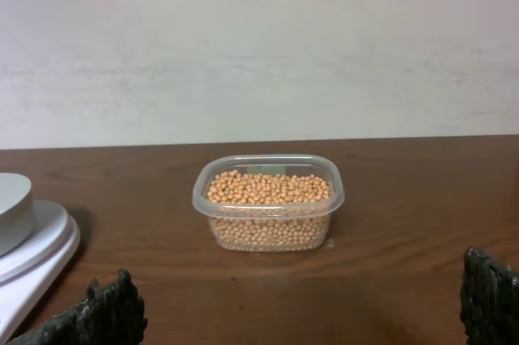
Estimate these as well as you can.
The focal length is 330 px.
Measure the gap from the fingertips to the scale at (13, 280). A rough figure will do.
=> 333 mm
Does the bowl at (2, 189) appear on the left or right relative to the tool tip?
=> Left
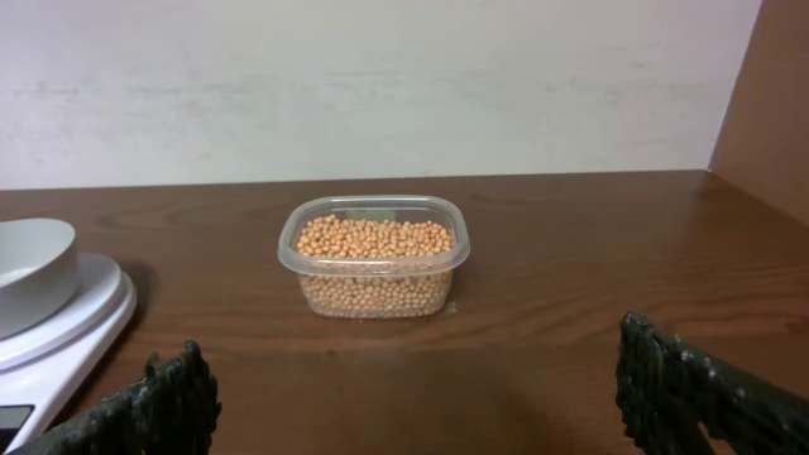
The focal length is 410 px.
Measure the gap from the fingertips to the scale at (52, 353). A rough figure will do.
=> 333 mm
Does the bowl at (41, 279) appear on the left or right relative to the tool tip?
=> Left
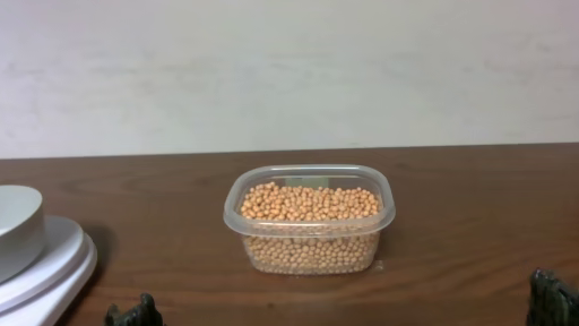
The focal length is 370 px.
Measure the gap from the fingertips to the scale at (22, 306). A rough figure will do.
=> 333 mm
Does the bowl at (9, 204) appear on the left or right relative to the tool tip?
=> Left
